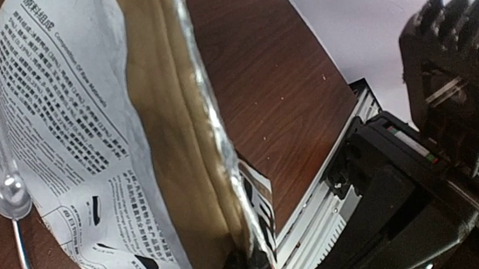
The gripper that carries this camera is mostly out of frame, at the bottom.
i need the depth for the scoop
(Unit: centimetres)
21.9 cm.
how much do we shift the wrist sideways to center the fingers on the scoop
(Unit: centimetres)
Left by 23.9 cm.
